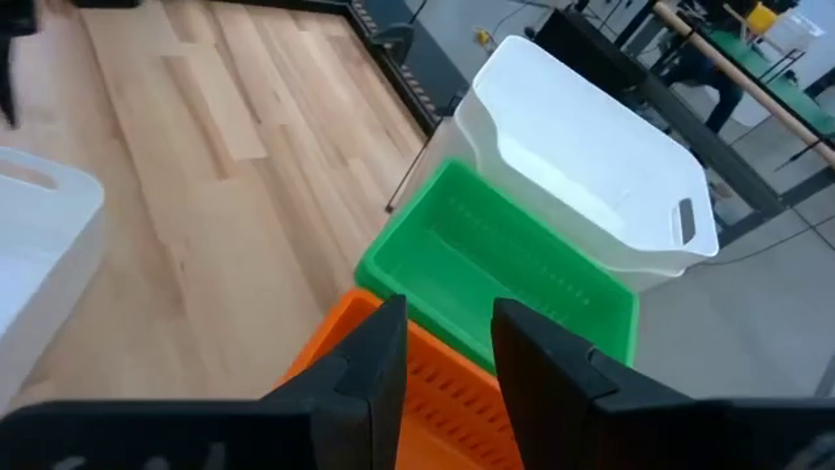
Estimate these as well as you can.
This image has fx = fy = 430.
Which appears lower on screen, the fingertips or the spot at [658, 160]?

The fingertips.

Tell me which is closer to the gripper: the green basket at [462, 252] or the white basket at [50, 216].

The green basket.

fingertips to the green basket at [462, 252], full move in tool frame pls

Right by 2.3cm, down by 6.0cm, forward by 18.3cm.

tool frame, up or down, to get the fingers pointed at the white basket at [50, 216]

Down.

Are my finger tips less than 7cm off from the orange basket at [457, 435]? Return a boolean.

False

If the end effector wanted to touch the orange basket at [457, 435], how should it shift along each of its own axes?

Right by 1.2cm, down by 11.9cm, forward by 7.6cm.

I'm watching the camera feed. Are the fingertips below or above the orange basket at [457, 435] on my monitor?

Above.

